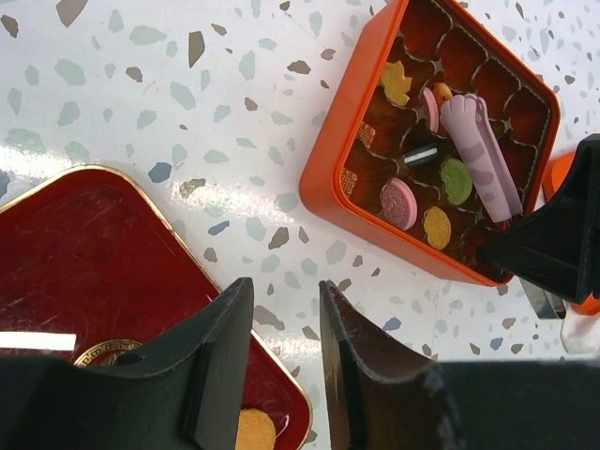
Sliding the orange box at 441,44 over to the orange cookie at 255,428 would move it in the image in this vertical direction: down.
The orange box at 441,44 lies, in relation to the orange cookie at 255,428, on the right side of it in the image.
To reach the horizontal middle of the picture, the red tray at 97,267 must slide right.
